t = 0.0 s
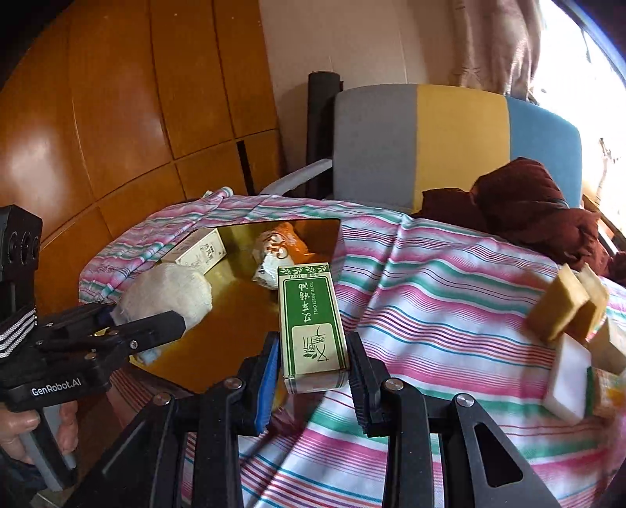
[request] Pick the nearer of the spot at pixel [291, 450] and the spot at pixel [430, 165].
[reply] The spot at pixel [291, 450].
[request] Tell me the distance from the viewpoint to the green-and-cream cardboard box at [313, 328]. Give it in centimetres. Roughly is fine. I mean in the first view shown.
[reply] 11 cm.
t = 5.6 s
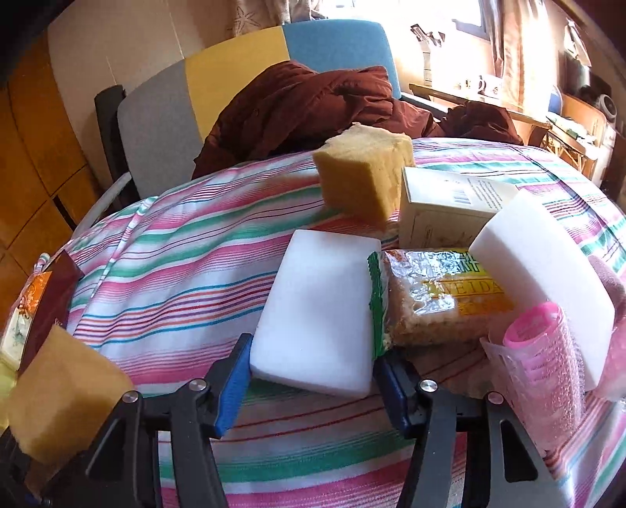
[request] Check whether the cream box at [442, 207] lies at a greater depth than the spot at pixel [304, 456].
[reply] Yes.
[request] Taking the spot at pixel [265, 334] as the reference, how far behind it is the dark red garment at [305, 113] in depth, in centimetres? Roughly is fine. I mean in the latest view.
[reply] 14 cm.
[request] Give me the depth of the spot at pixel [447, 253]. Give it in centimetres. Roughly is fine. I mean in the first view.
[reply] 31 cm.
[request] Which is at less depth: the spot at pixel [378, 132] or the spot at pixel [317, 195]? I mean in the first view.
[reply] The spot at pixel [378, 132].
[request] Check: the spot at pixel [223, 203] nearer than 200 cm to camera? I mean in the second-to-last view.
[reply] Yes.
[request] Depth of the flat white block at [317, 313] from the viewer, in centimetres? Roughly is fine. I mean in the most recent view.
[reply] 12 cm.
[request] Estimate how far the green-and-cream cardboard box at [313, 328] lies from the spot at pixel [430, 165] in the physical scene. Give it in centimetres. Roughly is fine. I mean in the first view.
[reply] 91 cm.
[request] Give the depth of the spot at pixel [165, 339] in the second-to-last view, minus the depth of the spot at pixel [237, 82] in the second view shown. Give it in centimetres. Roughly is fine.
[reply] -48 cm.
